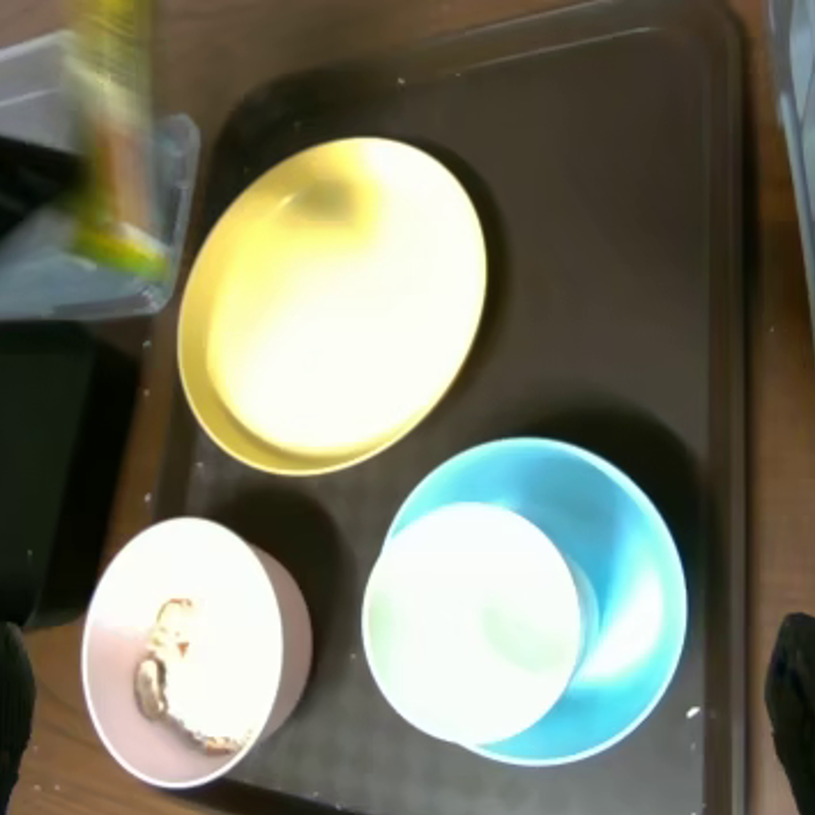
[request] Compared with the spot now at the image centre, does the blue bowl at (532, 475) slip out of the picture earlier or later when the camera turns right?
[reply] Later
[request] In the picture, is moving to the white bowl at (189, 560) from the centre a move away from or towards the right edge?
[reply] Away from
